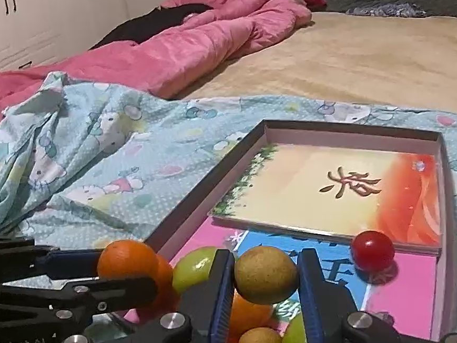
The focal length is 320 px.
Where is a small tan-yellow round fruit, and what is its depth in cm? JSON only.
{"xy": [264, 271], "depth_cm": 10.7}
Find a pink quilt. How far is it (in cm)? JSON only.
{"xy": [193, 48], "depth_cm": 72.2}
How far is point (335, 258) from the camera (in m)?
0.24
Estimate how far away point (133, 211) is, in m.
0.31
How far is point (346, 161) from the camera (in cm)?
33.7
